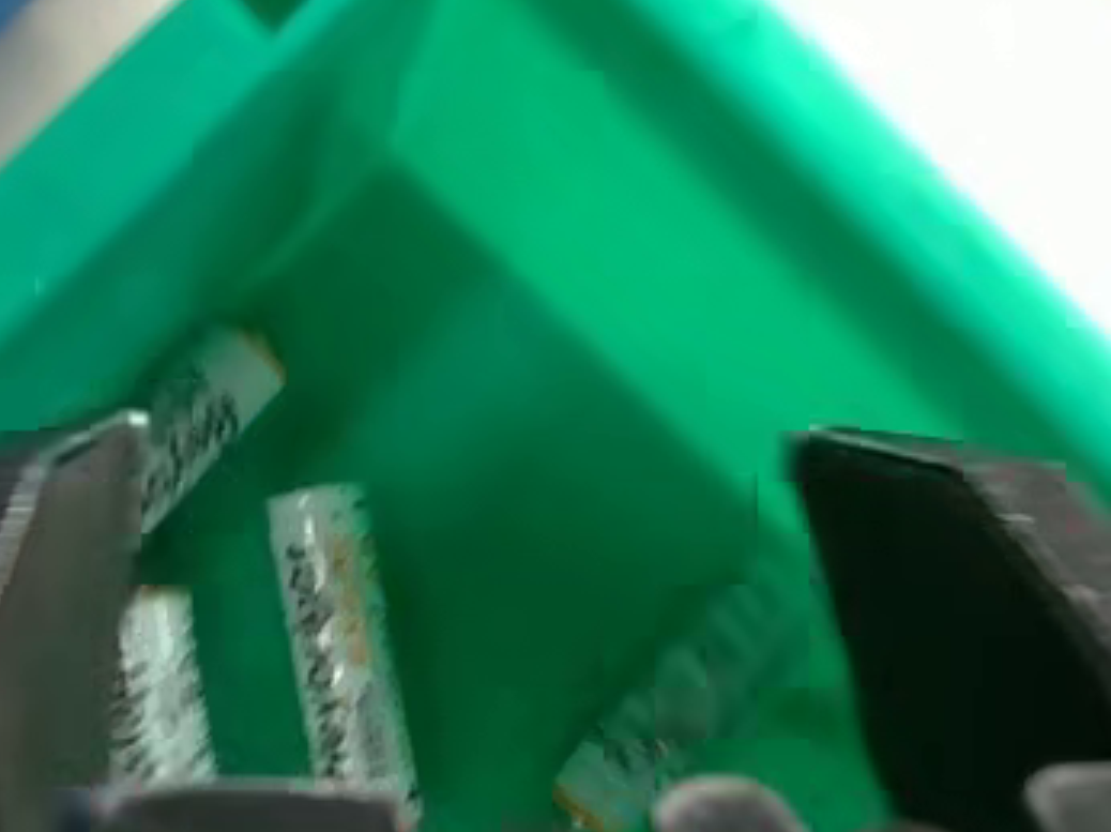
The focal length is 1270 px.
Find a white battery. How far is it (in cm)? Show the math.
Position in the image: (322, 550)
Edges: (292, 662), (387, 645)
Apparent size = √((387 - 292)² + (662 - 645)²) = 97 px
Real size ≈ 1.4 cm
Depth = focal length × real size / apparent size = 1270 × 1.4 / 97 = 18.3 cm
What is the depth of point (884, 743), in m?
0.088
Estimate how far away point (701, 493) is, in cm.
20.2
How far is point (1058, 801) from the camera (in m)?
0.057
